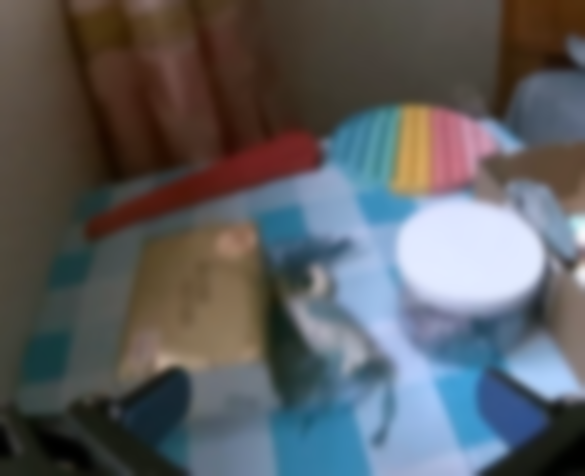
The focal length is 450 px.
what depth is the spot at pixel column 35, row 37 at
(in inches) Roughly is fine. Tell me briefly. 17 in or so.
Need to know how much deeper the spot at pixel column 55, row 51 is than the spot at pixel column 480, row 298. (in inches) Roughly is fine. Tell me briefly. About 10 in.
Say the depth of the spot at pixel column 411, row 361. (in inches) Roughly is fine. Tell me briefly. Around 11 in.
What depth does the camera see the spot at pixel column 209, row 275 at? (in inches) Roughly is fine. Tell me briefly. About 11 in.
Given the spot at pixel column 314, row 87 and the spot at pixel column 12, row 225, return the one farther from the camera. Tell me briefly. The spot at pixel column 314, row 87, I'd say.
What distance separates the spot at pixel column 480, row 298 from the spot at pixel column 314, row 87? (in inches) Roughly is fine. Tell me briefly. Close to 41 in.
